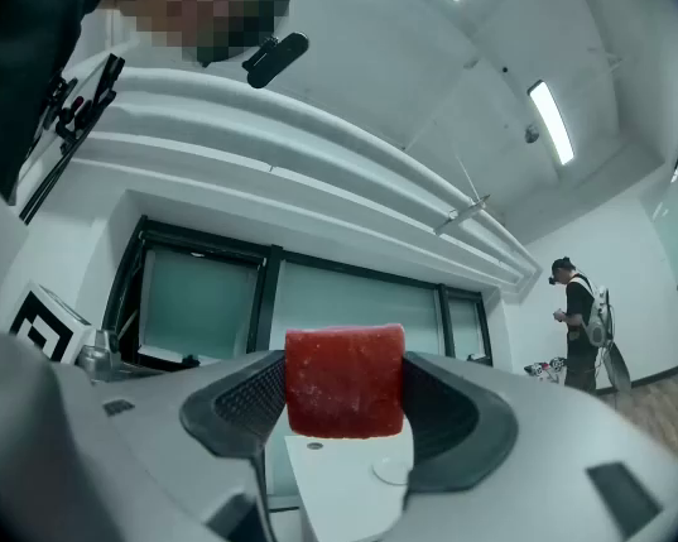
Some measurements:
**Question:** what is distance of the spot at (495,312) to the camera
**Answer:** 201.3 cm

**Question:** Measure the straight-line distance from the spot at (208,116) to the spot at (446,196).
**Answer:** 133.8 cm

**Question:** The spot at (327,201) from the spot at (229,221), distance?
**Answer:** 58.8 cm

